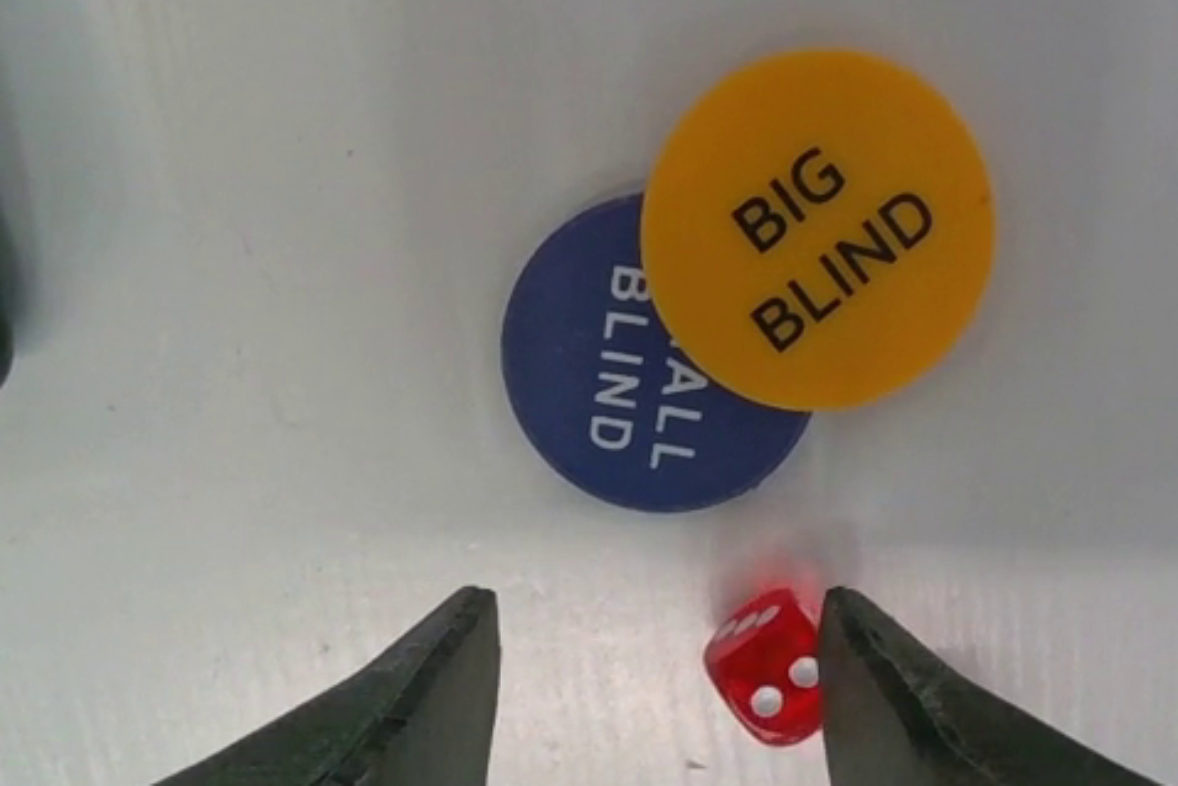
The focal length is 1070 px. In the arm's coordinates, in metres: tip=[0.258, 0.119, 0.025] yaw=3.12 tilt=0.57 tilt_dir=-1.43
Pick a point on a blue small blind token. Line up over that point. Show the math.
Blue small blind token: pixel (634, 425)
Where the gripper would land: (672, 550)
Gap right in the picture ≈ -0.005 m
Gap up in the picture ≈ 0.021 m
Picture right, in the arm's axes = (cos(yaw), sin(yaw)) = (cos(3.12), sin(3.12)) = (-1.000, 0.022)
Picture up, in the arm's axes = (-sin(yaw), cos(yaw)) = (-0.022, -1.000)
Move = gap right * picture right + gap up * picture up = -0.005 * (-1.000, 0.022) + 0.021 * (-0.022, -1.000) = (0.005, -0.021) m
New position = tip + move = (0.258, 0.119) + (0.005, -0.021) = (0.263, 0.098) m
Distance to move = sqrt(0.005^2 + (-0.021)^2) = 0.022 m
Lined up before moving (within 0.02 m)? 0.022 >= 0.02, so no
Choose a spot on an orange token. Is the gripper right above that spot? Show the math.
Orange token: pixel (816, 232)
Where the gripper would land: (672, 550)
Gap right in the picture ≈ 0.020 m
Gap up in the picture ≈ 0.049 m
Picture right, in the arm's axes = (cos(yaw), sin(yaw)) = (cos(3.12), sin(3.12)) = (-1.000, 0.022)
Picture up, in the arm's axes = (-sin(yaw), cos(yaw)) = (-0.022, -1.000)
Move = gap right * picture right + gap up * picture up = 0.020 * (-1.000, 0.022) + 0.049 * (-0.022, -1.000) = (-0.021, -0.049) m
New position = tip + move = (0.258, 0.119) + (-0.021, -0.049) = (0.237, 0.070) m
Distance to move = sqrt((-0.021)^2 + (-0.049)^2) = 0.053 m
Lined up (within 0.02 m)? 0.053 >= 0.02, so no
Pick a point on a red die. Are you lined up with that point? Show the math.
Red die: pixel (757, 659)
Where the gripper would land: (672, 550)
Gap right in the picture ≈ 0.014 m
Gap up in the picture ≈ -0.013 m
Picture right, in the arm's axes = (cos(yaw), sin(yaw)) = (cos(3.12), sin(3.12)) = (-1.000, 0.022)
Picture up, in the arm's axes = (-sin(yaw), cos(yaw)) = (-0.022, -1.000)
Move = gap right * picture right + gap up * picture up = 0.014 * (-1.000, 0.022) + (-0.013) * (-0.022, -1.000) = (-0.014, 0.013) m
New position = tip + move = (0.258, 0.119) + (-0.014, 0.013) = (0.244, 0.132) m
Distance to move = sqrt((-0.014)^2 + 0.013^2) = 0.019 m
Lined up (within 0.02 m)? 0.019 < 0.02, so yes
